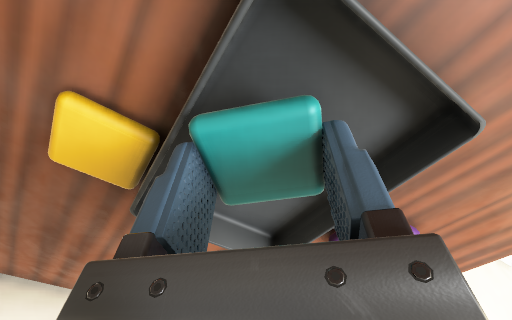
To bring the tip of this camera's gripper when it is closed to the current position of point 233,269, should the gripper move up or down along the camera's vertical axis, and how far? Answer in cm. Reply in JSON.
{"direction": "down", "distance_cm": 2.7}

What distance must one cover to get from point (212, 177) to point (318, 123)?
0.194 ft

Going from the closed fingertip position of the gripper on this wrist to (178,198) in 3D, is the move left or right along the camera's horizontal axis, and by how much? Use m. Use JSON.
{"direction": "left", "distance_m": 0.034}

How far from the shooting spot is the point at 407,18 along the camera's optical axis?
4.80 inches

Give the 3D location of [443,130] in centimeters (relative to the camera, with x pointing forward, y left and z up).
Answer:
(14.4, -10.5, 1.7)

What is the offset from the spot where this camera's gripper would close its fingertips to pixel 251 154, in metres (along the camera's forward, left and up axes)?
(-0.012, 0.006, 0.003)

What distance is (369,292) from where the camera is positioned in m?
0.054

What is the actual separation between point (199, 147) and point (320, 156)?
5.7 centimetres

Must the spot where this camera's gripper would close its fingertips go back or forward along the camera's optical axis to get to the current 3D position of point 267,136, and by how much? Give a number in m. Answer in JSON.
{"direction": "back", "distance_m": 0.019}

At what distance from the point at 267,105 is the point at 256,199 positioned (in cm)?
5.6

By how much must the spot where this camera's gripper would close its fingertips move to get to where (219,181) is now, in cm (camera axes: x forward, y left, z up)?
(0.1, 2.2, -1.0)

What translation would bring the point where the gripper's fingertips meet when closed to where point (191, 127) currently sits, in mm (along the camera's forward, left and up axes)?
(-18, 32, 15)

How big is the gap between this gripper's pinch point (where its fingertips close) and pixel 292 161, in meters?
0.016

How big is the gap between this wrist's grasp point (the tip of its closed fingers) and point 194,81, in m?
0.061

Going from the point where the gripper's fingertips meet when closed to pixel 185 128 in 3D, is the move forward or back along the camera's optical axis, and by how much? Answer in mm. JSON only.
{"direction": "forward", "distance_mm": 32}

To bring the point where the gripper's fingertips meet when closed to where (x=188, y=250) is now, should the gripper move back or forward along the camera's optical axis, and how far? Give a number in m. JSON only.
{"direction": "back", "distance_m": 0.029}

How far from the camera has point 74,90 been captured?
151 mm

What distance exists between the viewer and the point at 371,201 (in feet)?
0.255

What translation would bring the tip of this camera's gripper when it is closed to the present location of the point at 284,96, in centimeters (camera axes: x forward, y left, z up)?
(1.6, -1.3, 3.7)

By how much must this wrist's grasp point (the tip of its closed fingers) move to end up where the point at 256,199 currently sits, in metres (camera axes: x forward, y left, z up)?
(0.010, 0.003, -0.021)
